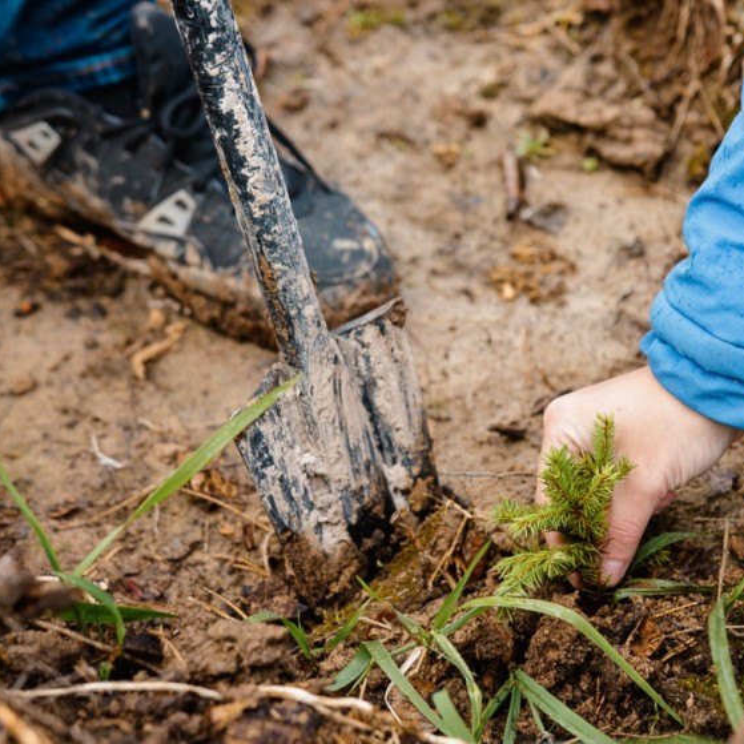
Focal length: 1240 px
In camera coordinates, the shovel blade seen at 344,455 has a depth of 81.5 centimetres.
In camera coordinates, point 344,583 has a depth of 83.1 centimetres.
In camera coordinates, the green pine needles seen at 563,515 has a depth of 72.7 centimetres.
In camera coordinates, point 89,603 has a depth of 69.3 centimetres.
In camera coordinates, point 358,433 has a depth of 82.2 centimetres.
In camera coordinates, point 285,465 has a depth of 78.8 centimetres.
